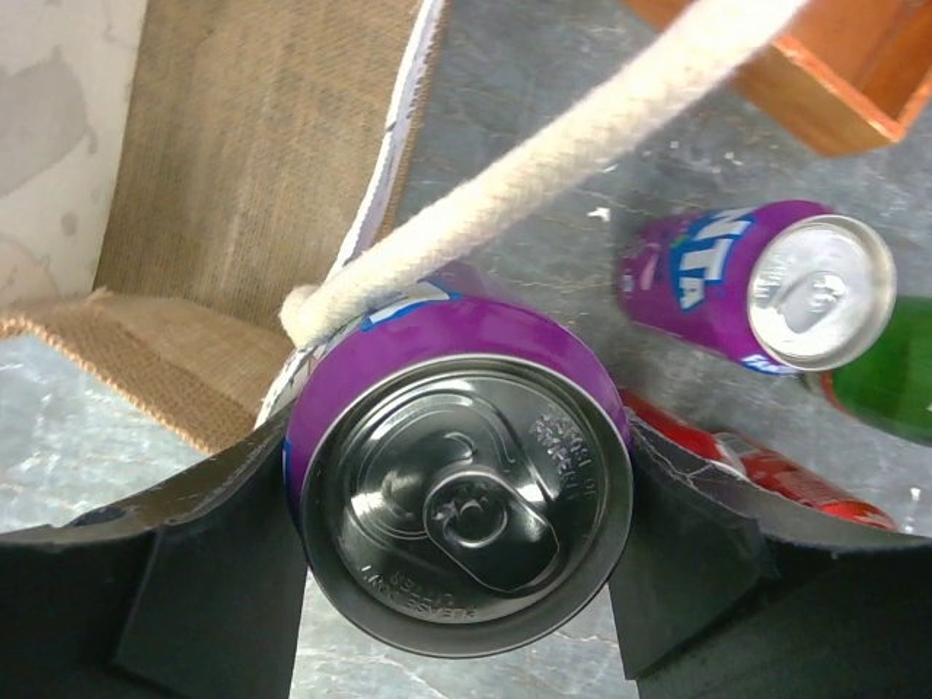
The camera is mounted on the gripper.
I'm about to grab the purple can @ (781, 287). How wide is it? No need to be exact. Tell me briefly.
It measures about 6cm.
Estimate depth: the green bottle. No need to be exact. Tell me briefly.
25cm, roughly.
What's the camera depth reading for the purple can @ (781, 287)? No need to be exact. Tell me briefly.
19cm or so.
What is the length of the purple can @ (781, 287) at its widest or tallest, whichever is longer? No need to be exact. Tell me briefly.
My estimate is 11cm.
